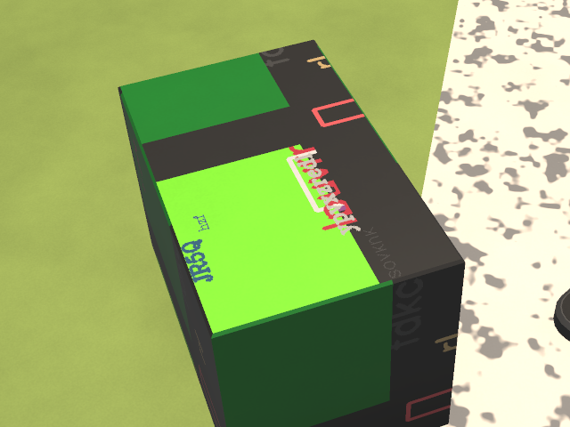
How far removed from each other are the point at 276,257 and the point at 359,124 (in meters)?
0.062

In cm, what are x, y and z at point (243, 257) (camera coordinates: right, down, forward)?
(-1.1, 1.2, 25.9)

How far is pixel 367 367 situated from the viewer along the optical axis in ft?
0.887

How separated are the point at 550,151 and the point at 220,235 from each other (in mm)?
189

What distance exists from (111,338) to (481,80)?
0.209 m

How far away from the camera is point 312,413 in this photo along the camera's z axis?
10.87 inches

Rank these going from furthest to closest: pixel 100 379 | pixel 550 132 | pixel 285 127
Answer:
pixel 550 132, pixel 100 379, pixel 285 127

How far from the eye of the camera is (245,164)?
28.7cm

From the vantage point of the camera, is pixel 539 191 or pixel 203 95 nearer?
pixel 203 95

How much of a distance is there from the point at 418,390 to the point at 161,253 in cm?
10.2

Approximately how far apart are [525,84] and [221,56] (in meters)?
0.144

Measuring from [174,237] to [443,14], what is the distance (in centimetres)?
26.4

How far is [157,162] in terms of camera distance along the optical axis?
0.290m

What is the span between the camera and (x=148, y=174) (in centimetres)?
29.4

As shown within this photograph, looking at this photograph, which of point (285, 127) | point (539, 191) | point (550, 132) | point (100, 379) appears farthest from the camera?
point (550, 132)

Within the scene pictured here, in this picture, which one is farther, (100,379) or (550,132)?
(550,132)

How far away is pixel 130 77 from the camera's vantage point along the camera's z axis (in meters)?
0.457

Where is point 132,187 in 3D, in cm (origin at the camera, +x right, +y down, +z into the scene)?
(-6.4, -1.1, 39.9)

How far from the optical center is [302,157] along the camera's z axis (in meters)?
0.288

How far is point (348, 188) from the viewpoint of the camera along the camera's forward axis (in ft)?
0.908

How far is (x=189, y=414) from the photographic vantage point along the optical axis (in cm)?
31.5

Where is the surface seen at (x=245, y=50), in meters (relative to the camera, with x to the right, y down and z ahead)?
(-0.019, -0.080, 0.468)

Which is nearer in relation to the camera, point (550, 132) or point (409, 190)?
point (409, 190)
